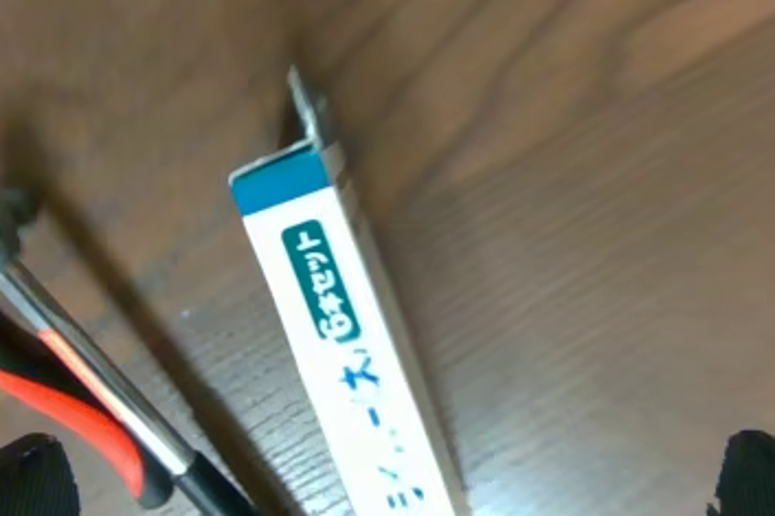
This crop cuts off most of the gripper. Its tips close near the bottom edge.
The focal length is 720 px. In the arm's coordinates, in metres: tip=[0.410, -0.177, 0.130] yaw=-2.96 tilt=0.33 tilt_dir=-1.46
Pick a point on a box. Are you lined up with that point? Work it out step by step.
Box: at (356, 389)
Spot straight below the gripper: (376, 353)
Gap right in the image ≈ -0.005 m
Gap up in the image ≈ -0.009 m
Image right, in the arm's axes = (cos(yaw), sin(yaw)) = (cos(-2.96), sin(-2.96)) = (-0.984, -0.181)
Image up, in the arm's axes = (-sin(yaw), cos(yaw)) = (0.181, -0.984)
Move = gap right * image right + gap up * image up = -0.005 * (-0.984, -0.181) + (-0.009) * (0.181, -0.984) = (0.003, 0.010) m
Target = tip + move = (0.410, -0.177) + (0.003, 0.010) = (0.413, -0.167) m
Length of the move = sqrt(0.003^2 + 0.010^2) = 0.010 m
Lined up (within 0.02 m)? 0.010 < 0.02, so yes
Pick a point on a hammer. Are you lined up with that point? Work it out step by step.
Hammer: at (106, 389)
Spot straight below the gripper: (376, 353)
Gap right in the image ≈ -0.081 m
Gap up in the image ≈ -0.025 m
Image right, in the arm's axes = (cos(yaw), sin(yaw)) = (cos(-2.96), sin(-2.96)) = (-0.984, -0.181)
Image up, in the arm's axes = (-sin(yaw), cos(yaw)) = (0.181, -0.984)
Move = gap right * image right + gap up * image up = -0.081 * (-0.984, -0.181) + (-0.025) * (0.181, -0.984) = (0.075, 0.039) m
Target = tip + move = (0.410, -0.177) + (0.075, 0.039) = (0.485, -0.138) m
Length of the move = sqrt(0.075^2 + 0.039^2) = 0.085 m
Lined up (within 0.02 m)? 0.085 >= 0.02, so no
